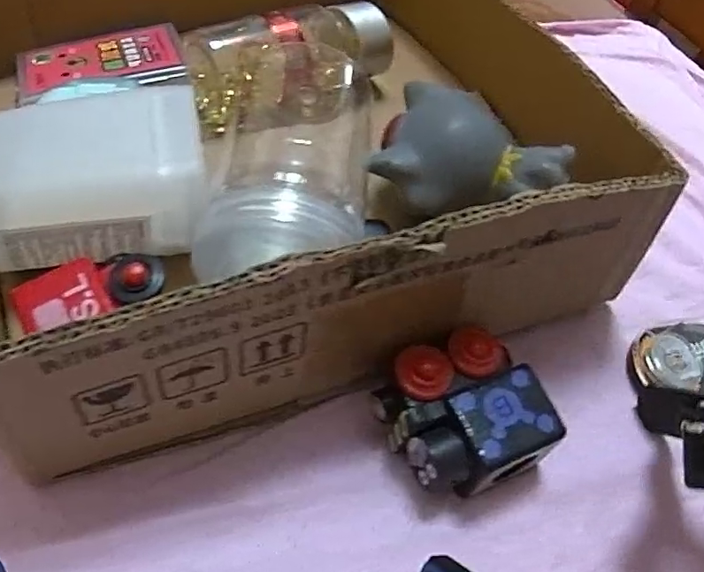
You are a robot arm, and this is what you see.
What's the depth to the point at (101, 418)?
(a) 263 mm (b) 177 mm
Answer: b
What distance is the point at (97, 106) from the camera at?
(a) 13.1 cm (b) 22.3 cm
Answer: b
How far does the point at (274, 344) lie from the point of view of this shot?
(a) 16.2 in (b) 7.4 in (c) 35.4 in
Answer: b
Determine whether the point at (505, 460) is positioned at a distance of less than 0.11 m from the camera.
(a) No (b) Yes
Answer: a
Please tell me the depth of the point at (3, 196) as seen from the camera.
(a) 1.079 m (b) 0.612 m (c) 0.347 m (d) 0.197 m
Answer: d
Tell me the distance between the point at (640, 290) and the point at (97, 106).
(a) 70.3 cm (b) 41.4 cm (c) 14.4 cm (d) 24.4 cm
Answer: d
